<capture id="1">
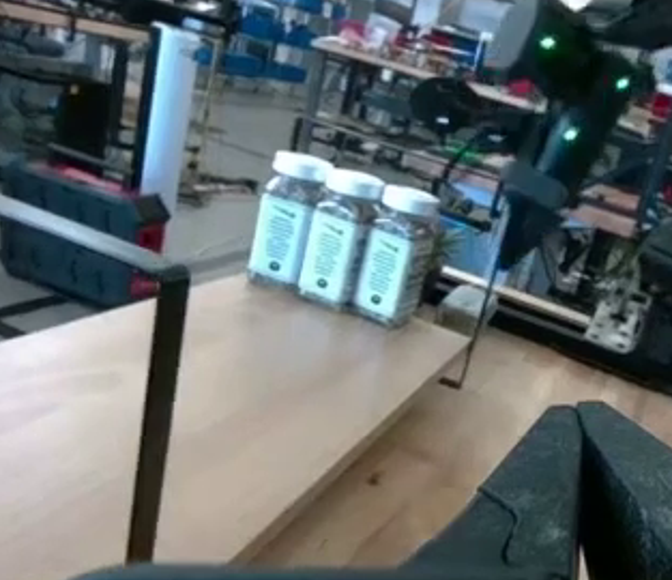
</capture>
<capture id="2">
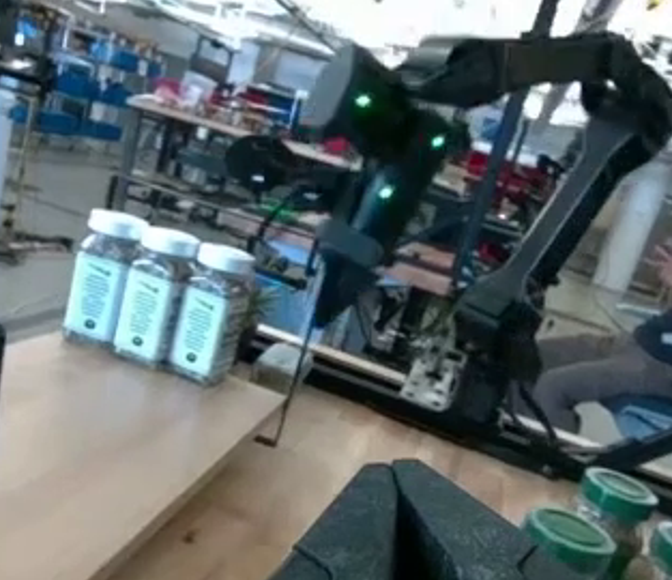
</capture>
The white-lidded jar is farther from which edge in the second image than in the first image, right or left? Right
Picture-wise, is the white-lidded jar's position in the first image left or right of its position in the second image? Right
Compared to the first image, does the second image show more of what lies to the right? Yes
